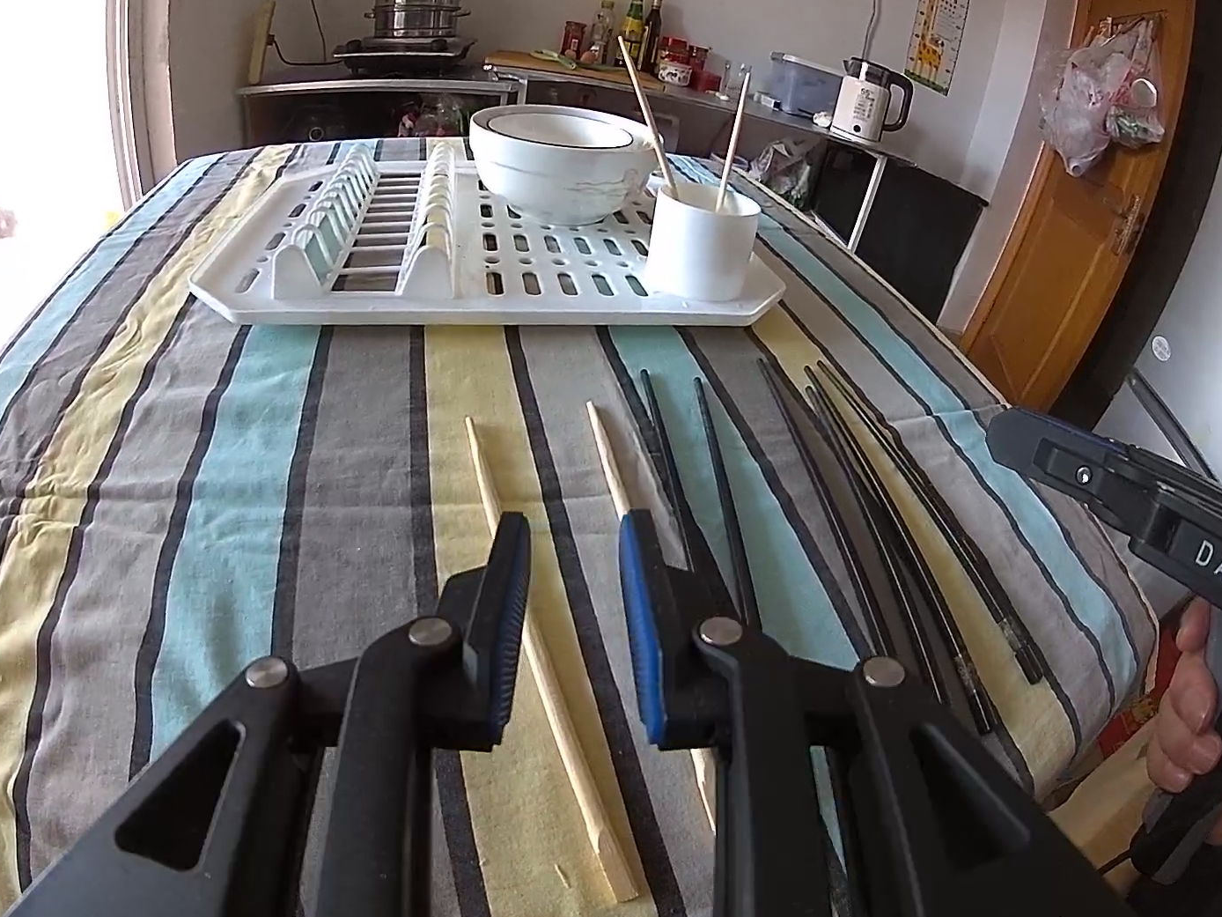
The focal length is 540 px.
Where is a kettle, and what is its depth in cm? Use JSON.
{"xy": [865, 93], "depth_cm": 111.5}
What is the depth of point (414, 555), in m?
0.179
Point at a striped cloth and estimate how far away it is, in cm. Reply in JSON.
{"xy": [161, 495], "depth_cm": 17.2}
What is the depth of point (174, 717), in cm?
11.0
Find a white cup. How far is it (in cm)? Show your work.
Position in the image: (699, 248)
Endpoints: (650, 234), (752, 250)
Apparent size = sqrt((752 - 650)^2 + (250 - 234)^2) = 103 px
Real size ≈ 6.5 cm
Depth = focal length * real size / apparent size = 540 * 6.5 / 103 = 34.1 cm
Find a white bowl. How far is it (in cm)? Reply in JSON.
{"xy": [562, 165], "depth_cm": 34.6}
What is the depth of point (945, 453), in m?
0.268
